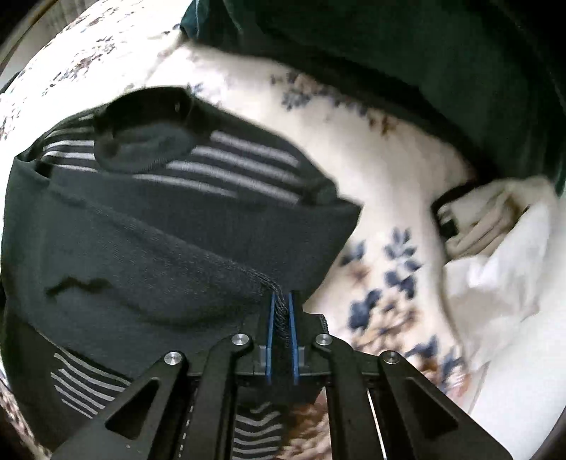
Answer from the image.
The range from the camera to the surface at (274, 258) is 0.140 metres.
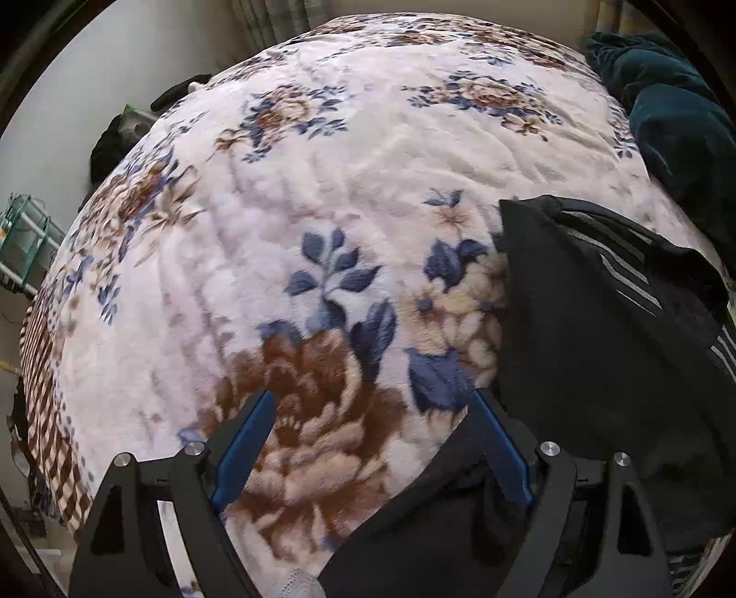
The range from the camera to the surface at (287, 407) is 0.151 metres.
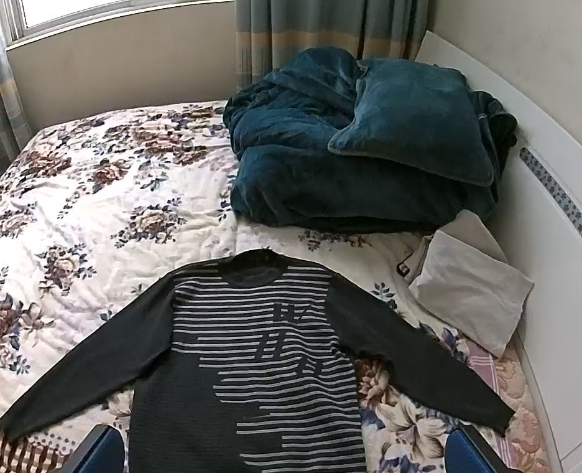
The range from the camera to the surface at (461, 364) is 0.695 metres.
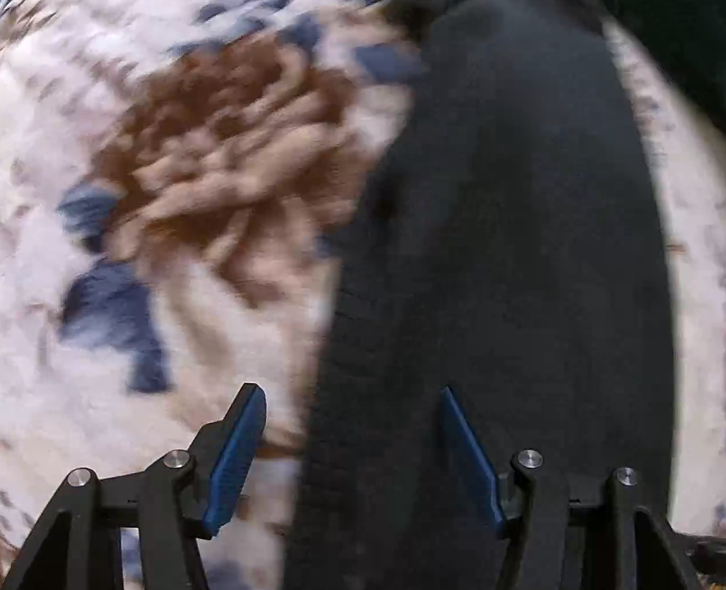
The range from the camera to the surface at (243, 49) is 0.153 metres.
